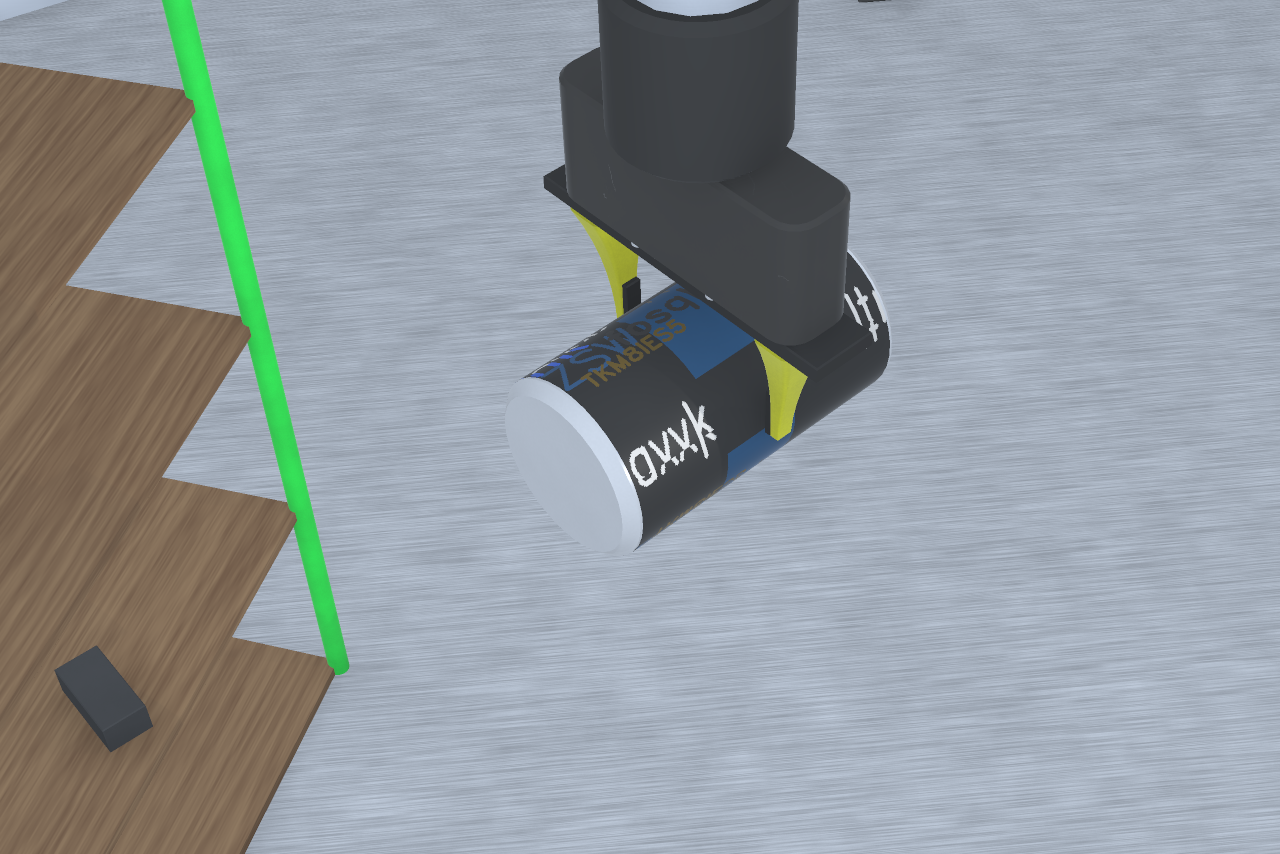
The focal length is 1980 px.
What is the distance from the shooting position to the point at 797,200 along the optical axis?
561mm

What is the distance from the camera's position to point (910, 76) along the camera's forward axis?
2233 millimetres

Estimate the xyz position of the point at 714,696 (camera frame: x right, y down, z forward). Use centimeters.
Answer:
(6.1, 22.2, 163.4)

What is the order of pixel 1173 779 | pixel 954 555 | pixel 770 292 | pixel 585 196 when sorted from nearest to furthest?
pixel 770 292 < pixel 585 196 < pixel 1173 779 < pixel 954 555

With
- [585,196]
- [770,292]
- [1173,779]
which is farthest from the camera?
[1173,779]

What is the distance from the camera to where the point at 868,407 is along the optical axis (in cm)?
186.4

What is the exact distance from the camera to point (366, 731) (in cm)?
162.4

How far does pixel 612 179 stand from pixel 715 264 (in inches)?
1.83

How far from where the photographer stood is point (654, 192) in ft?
1.952

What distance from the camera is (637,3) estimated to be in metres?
0.535

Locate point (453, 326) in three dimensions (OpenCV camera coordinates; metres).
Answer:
(-0.185, -0.100, 1.970)

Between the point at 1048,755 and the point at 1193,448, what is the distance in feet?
1.244

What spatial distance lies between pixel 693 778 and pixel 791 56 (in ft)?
3.589

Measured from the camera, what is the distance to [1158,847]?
1515 mm

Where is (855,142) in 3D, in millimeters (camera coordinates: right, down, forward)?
(234, -309, 2152)

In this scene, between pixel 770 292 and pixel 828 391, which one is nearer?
pixel 770 292

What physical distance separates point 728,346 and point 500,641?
1084 mm

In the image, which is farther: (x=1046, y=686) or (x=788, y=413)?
(x=1046, y=686)

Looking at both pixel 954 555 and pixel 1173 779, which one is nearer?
pixel 1173 779

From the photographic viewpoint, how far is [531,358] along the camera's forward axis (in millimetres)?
1932

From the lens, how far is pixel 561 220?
207.9cm

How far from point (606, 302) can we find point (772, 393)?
1371 millimetres

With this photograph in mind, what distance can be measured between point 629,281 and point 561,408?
0.228 feet
